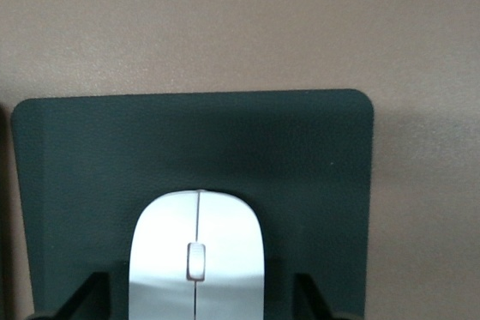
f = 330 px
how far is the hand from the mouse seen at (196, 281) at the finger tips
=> 0.028 metres
